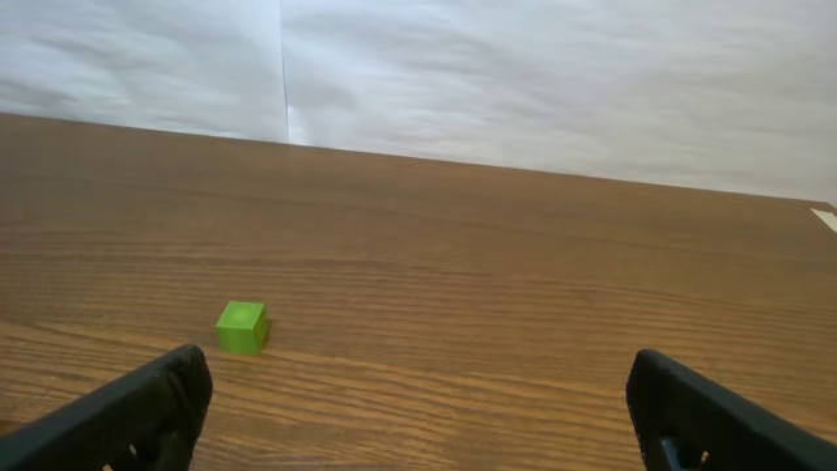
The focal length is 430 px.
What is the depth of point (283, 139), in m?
0.636
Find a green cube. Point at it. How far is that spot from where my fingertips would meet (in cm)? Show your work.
Where the fingertips would meet: pixel (417, 371), depth ≈ 9.9 cm
Green cube: pixel (242, 326), depth ≈ 30.0 cm
Forward = object depth - fingertip depth = 30.0 - 9.9 = 20.1 cm
Right of the fingertips ≈ -12.2 cm
Down from the fingertips ≈ 3.0 cm
Straight-line distance = sqrt(forward^2 + right^2 + down^2) = sqrt(20.1^2 + (-12.2)^2 + 3.0^2) = 23.7 cm
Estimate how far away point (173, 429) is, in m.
0.086
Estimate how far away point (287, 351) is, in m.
0.315
